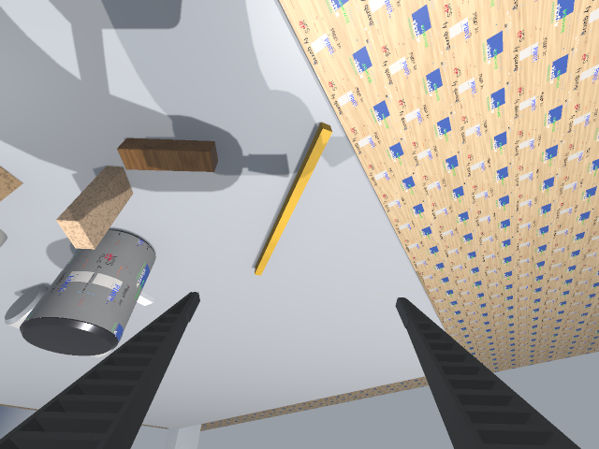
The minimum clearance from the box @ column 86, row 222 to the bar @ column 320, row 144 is 14.5 cm.
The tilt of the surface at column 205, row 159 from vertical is 89 degrees.
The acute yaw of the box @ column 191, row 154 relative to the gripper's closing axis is 3 degrees.
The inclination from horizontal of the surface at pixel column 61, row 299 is 90 degrees.
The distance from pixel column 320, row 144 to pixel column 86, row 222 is 18.9 cm.
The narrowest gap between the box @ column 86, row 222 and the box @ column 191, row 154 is 1.7 cm.
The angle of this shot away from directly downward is 44 degrees.
